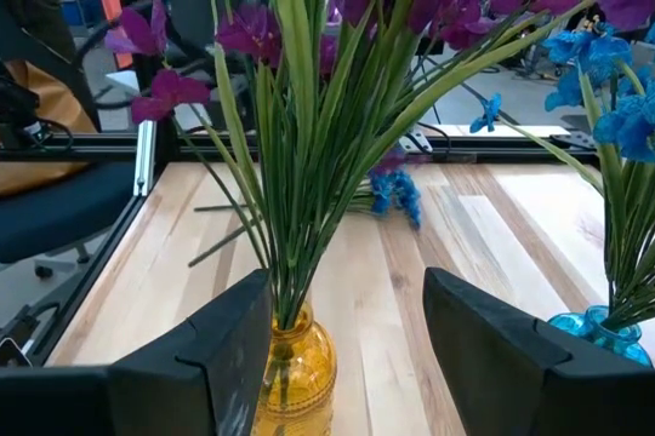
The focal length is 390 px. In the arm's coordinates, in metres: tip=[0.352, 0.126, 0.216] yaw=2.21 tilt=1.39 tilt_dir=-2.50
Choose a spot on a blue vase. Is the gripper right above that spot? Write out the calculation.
Blue vase: at (598, 330)
Spot straight below the gripper: below the picture
Error right in the picture ≈ 0.169 m
Error up in the picture ≈ 0.092 m
Picture right, in the arm's axes = (cos(yaw), sin(yaw)) = (cos(2.21), sin(2.21)) = (-0.597, 0.803)
Picture up, in the arm's axes = (-sin(yaw), cos(yaw)) = (-0.803, -0.597)
Move = error right * picture right + error up * picture up = 0.169 * (-0.597, 0.803) + 0.092 * (-0.803, -0.597) = (-0.175, 0.081) m
New position = tip + move = (0.352, 0.126) + (-0.175, 0.081) = (0.177, 0.207) m
Distance to move = sqrt((-0.175)^2 + 0.081^2) = 0.193 m
Lined up (within 0.02 m)? 0.193 >= 0.02, so no
